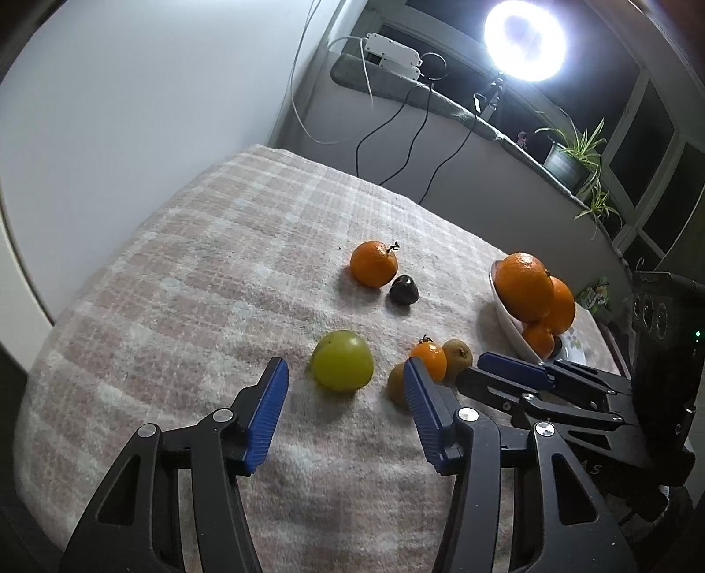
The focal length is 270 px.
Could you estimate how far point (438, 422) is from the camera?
0.073 metres

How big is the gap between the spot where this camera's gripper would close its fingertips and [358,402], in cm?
2.7

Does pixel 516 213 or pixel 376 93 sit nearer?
pixel 376 93

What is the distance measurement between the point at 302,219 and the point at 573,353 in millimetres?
348

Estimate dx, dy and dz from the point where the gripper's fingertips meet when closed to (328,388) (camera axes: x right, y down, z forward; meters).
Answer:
(-0.009, 0.015, 0.005)

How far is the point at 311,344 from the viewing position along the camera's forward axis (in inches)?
6.09

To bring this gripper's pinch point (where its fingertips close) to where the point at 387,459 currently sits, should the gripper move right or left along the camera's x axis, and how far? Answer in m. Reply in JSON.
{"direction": "right", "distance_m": 0.021}

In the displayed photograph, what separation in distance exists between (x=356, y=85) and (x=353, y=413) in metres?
0.607

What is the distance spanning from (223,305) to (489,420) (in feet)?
0.477

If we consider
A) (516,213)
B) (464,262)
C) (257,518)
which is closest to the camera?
(257,518)

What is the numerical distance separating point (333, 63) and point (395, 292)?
21.86 inches

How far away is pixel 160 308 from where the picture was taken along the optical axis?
128 mm

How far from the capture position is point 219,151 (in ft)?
0.921

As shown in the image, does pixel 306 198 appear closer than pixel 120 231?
No

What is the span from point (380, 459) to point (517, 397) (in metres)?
0.083

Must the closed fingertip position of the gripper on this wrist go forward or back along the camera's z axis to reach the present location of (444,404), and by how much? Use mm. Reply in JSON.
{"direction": "back", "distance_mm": 49}

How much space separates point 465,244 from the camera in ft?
1.186

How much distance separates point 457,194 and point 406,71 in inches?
13.34

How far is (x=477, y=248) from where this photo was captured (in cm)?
37.4

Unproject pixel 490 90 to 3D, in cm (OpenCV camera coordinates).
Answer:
(40.2, -57.0, 52.2)

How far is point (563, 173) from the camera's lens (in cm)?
56.6

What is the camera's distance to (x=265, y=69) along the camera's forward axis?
0.270m

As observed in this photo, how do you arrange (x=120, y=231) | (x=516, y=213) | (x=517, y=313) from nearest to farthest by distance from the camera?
(x=120, y=231) → (x=517, y=313) → (x=516, y=213)

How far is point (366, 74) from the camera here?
1.428 feet

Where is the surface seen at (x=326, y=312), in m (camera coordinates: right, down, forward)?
(-0.013, 0.013, 0.177)

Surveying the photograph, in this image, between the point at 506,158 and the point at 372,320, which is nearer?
the point at 372,320

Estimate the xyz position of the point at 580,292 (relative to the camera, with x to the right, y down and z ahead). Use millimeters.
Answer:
(944, -3, 796)
